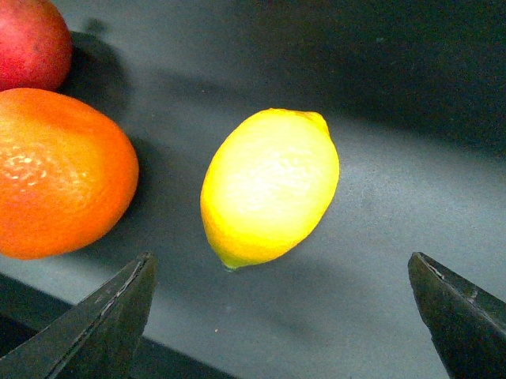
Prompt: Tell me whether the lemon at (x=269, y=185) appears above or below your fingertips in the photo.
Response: In the photo, the lemon at (x=269, y=185) is above the fingertips.

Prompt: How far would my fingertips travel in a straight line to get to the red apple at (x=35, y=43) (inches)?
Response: approx 7.9 inches

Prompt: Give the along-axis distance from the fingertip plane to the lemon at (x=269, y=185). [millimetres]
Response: The lemon at (x=269, y=185): 42 millimetres.

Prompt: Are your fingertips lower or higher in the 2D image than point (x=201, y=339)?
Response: The fingertips are higher in the 2D image.

